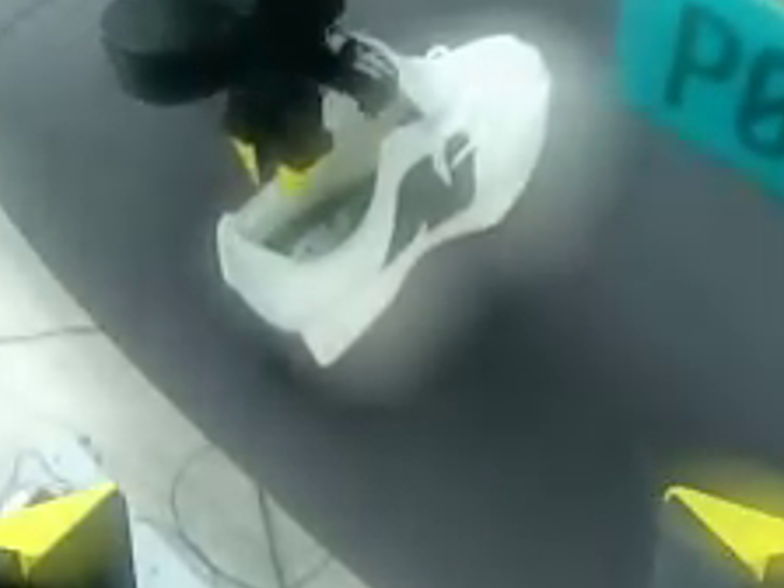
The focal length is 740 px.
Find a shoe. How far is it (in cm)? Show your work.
Location: (323, 250)
Edge pixels: (346, 124), (448, 244)
Apparent size = sqrt((448 - 346)**2 + (244 - 124)**2) = 157 px
Actual size ~ 10.5 cm
Depth = focal length * actual size / apparent size = 740 * 10.5 / 157 = 49.5 cm
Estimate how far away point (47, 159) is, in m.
0.617
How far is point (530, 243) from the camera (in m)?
0.513
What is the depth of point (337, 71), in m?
0.339
